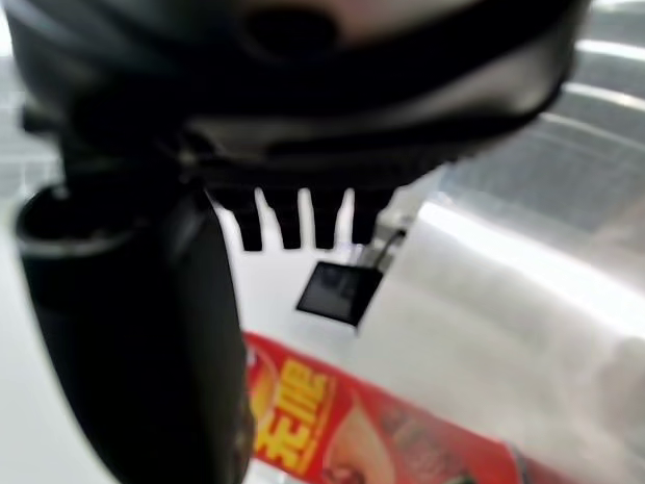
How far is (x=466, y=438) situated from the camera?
0.15 metres

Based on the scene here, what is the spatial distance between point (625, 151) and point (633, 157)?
12mm

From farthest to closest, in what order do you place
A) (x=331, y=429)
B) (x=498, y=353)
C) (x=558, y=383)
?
(x=498, y=353) > (x=558, y=383) > (x=331, y=429)

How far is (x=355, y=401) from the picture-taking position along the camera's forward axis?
14.3 cm

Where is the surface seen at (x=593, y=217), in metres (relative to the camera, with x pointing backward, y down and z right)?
(-0.220, -0.017, 0.189)

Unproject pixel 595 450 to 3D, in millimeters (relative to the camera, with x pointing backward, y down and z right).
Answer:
(-155, 106, 139)

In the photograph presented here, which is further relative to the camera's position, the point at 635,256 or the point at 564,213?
the point at 564,213

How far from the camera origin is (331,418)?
0.449 ft

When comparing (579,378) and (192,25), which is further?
(579,378)

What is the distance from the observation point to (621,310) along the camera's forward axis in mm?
171

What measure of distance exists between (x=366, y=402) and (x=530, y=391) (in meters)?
0.15

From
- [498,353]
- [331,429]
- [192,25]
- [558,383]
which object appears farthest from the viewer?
[498,353]

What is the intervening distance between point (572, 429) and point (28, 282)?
0.24m

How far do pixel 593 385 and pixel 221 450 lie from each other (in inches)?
7.98

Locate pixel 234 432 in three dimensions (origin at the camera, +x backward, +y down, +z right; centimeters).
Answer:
(-7.7, 4.8, -2.2)

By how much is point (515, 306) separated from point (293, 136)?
0.955 ft

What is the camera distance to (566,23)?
4.5 centimetres

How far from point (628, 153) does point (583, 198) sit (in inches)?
1.58

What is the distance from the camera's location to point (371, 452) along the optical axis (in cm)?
13.2

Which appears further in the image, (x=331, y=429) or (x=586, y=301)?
(x=586, y=301)

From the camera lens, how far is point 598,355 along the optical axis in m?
0.17

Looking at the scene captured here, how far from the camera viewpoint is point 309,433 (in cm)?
13.4

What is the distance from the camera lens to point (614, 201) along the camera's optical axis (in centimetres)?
20.6
